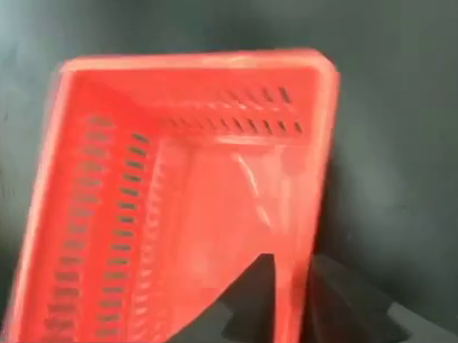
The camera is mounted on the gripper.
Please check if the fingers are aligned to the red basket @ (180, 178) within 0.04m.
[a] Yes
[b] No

[b] No

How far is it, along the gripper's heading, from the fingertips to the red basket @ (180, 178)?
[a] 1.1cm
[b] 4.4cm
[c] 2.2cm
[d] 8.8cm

[d] 8.8cm

